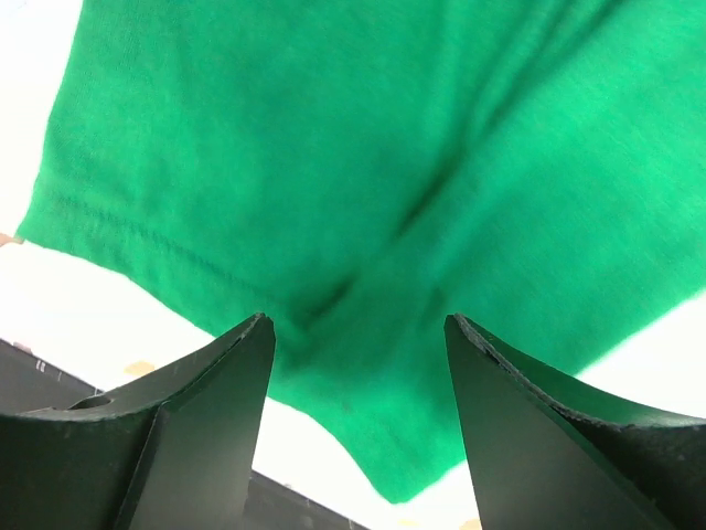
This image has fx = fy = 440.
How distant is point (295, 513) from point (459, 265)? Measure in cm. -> I get 15.7cm.
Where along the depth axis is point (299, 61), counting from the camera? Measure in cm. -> 13.1cm from the camera.
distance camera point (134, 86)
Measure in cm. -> The depth is 13.9cm.
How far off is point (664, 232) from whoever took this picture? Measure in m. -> About 0.140m from the camera.
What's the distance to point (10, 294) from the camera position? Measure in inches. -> Around 7.2in.
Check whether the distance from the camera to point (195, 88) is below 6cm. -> No.
